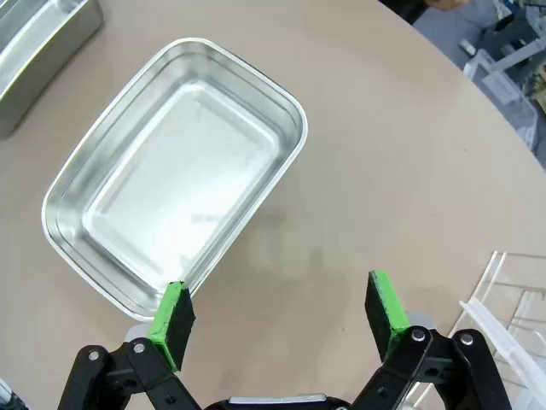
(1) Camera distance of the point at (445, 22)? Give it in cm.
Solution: 139.8 centimeters or so.
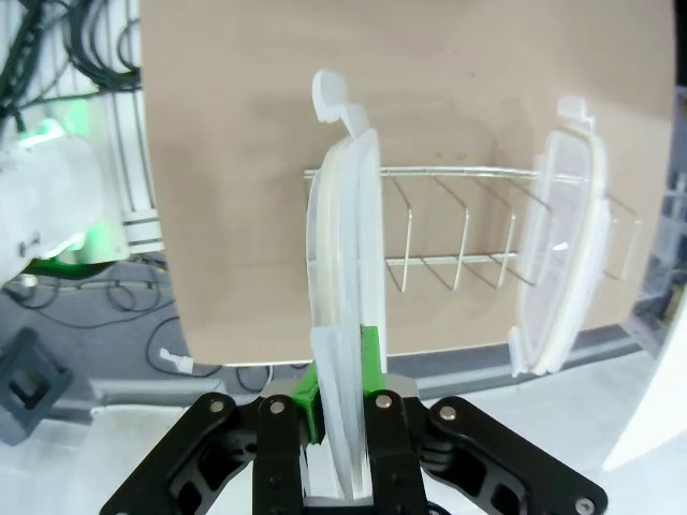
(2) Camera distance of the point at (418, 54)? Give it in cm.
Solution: 30.1 centimeters or so.
